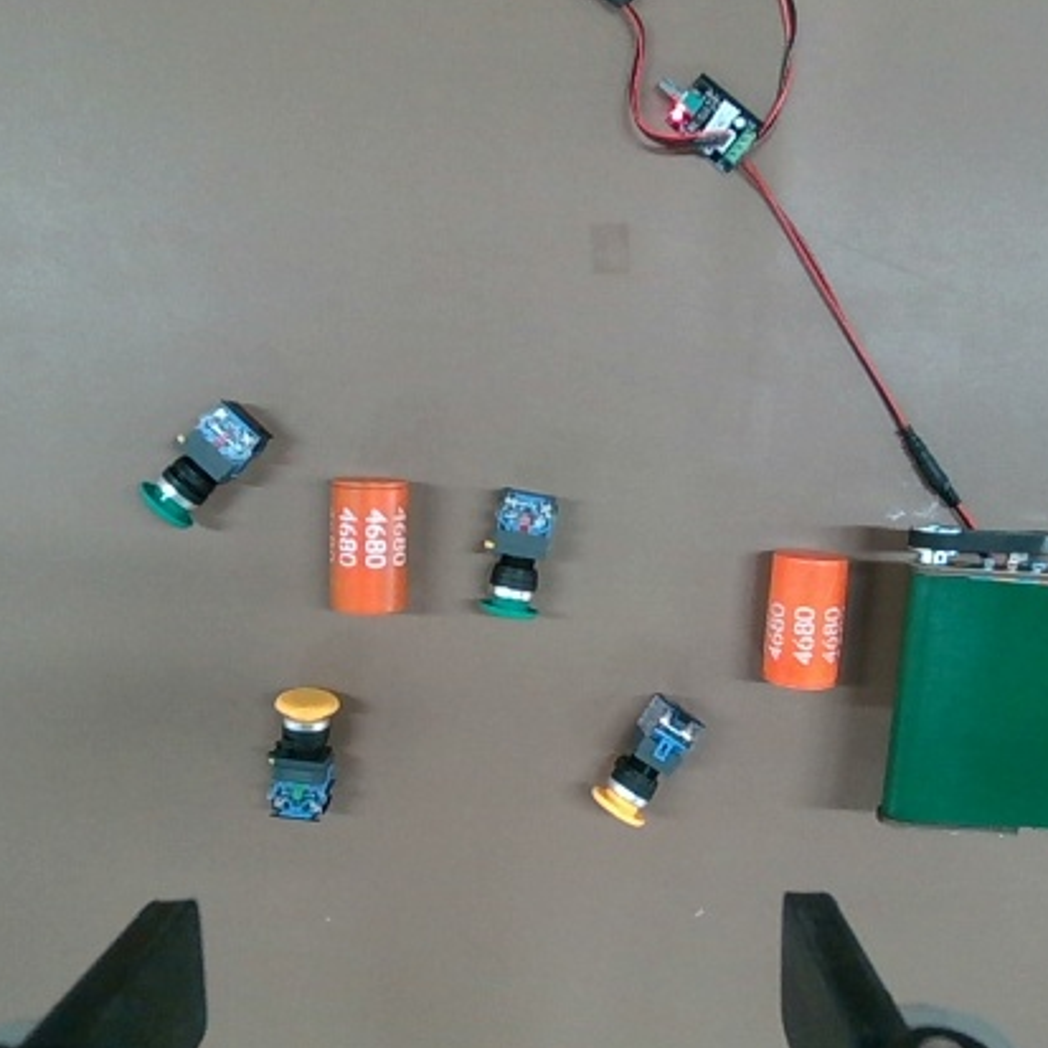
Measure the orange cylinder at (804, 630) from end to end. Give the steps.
Actual size ≈ 8.3 cm
Opposite edges: (799, 689), (811, 553)
Apparent size = √((811 − 799)² + (689 − 553)²) = 137 px
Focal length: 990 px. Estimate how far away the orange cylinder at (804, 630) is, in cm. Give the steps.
Depth = focal length × actual size ÷ apparent size = 990 × 8.3 ÷ 137 = 60.0 cm
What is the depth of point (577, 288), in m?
0.599
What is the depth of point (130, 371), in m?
0.603
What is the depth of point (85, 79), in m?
0.576
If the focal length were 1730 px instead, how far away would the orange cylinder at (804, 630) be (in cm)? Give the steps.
Depth = focal length × actual size ÷ apparent size = 1730 × 8.3 ÷ 137 = 104.8 cm
